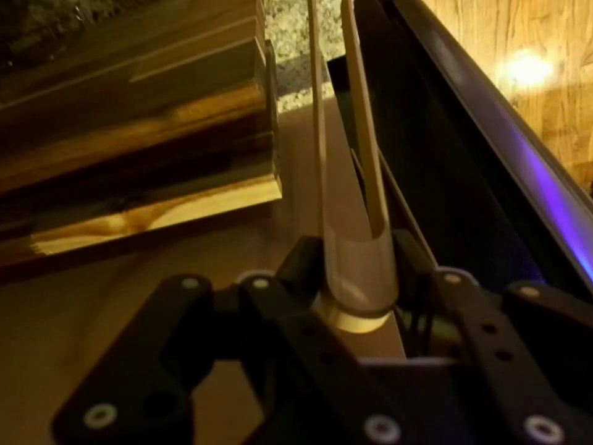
(1) Compute the depth of pixel (391, 152) in camera coordinates. In millimetres, please.
Solution: roughly 510 millimeters
(2) Is pixel (537, 216) located more distant from the camera compared to pixel (584, 169)? Answer yes or no.
Solution: no
(3) Report the depth value at pixel (243, 54). In millimetres, please.
Solution: roughly 351 millimeters
(4) From the camera, how far is pixel (71, 151)? In millimetres, please.
Solution: roughly 337 millimeters
(5) Compare the depth of pixel (202, 25) and pixel (309, 318). Which is farther?
Solution: pixel (202, 25)
(6) Compute the norm of the vector from pixel (537, 216) to pixel (391, 152). In millimetres, please.
Solution: roughly 173 millimeters
(7) What's the 3D distance pixel (584, 169) to pixel (71, 151)? In millimetres, please.
Solution: roughly 2101 millimeters
